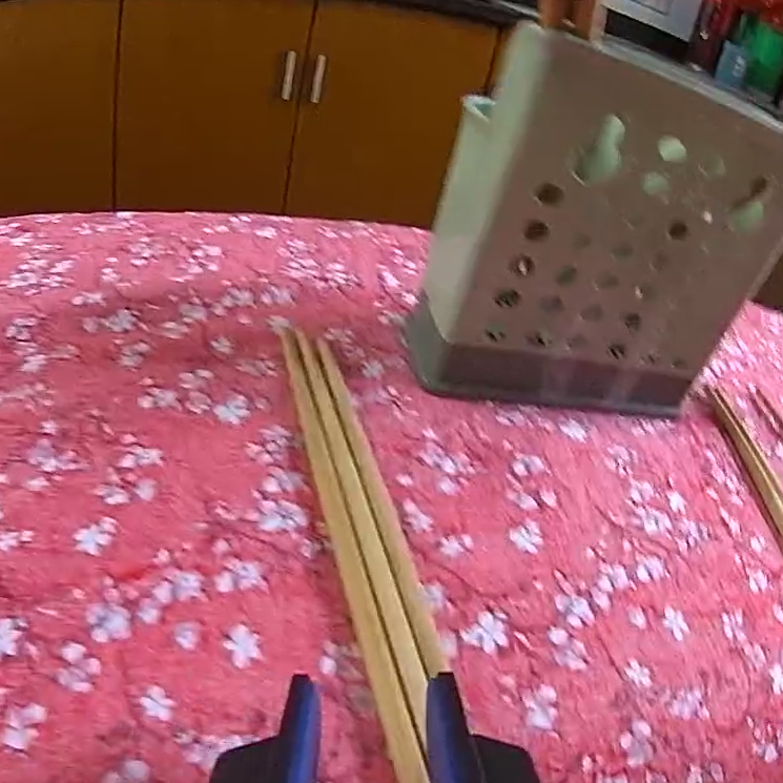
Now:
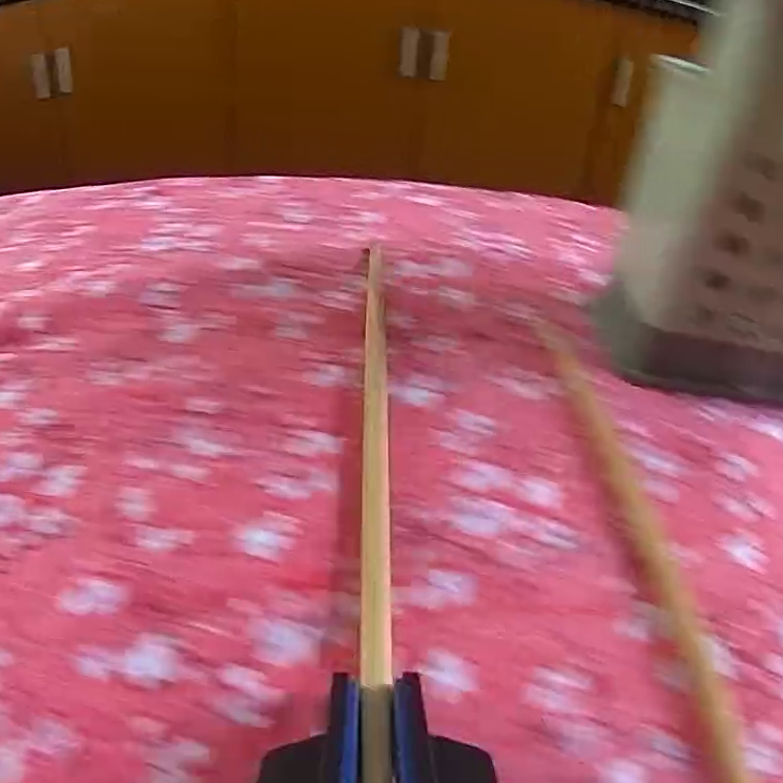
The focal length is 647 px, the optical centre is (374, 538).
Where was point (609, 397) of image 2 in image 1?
[404, 407]
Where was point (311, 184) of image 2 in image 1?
[162, 219]
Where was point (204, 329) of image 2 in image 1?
[55, 360]
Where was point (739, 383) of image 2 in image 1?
[540, 389]
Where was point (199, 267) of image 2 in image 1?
[54, 302]
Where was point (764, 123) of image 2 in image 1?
[545, 155]
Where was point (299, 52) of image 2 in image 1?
[182, 75]
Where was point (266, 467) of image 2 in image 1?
[101, 479]
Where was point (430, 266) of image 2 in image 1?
[256, 295]
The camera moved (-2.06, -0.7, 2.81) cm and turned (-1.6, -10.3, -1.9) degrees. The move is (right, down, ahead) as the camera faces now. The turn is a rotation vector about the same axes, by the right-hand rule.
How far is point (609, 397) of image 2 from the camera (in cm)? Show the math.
In image 1: (404, 407)
Lens distortion: too large to triangulate
Depth ≈ 19.6 cm
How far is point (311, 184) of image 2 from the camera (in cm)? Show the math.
In image 1: (162, 219)
Lens distortion: too large to triangulate
Depth ≈ 28.2 cm
